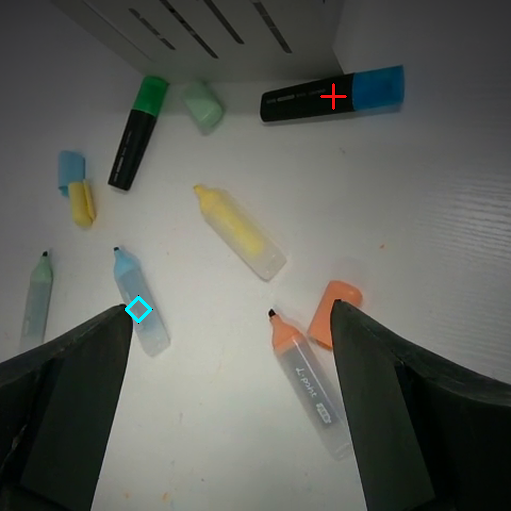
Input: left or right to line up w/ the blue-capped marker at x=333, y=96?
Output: Hmm, right.
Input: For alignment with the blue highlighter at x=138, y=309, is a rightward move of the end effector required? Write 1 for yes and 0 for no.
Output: 0
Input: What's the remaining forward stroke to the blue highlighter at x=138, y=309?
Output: Around 11.1 cm to go.
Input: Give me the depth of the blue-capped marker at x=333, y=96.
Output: About 29.4 cm.
